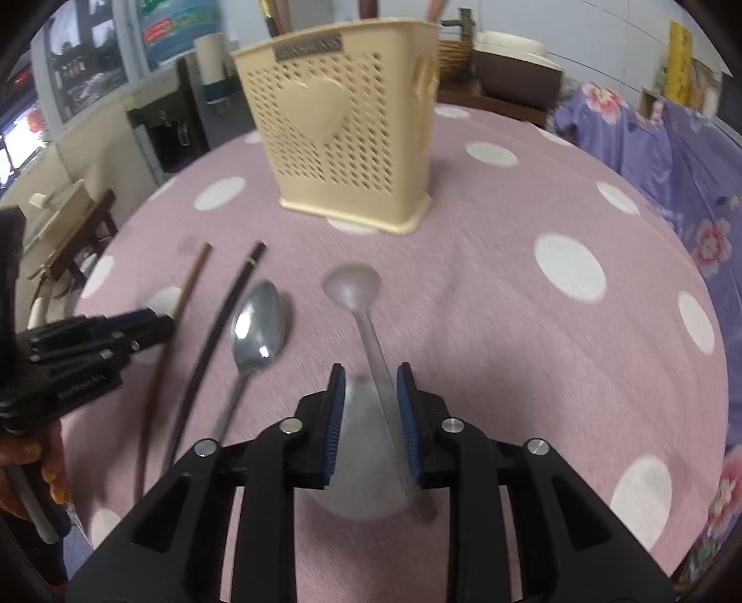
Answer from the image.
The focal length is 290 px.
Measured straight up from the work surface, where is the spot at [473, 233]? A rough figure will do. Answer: 0.00 metres
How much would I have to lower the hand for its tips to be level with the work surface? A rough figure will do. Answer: 0.02 metres
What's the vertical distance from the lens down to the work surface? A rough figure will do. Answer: 0.14 metres
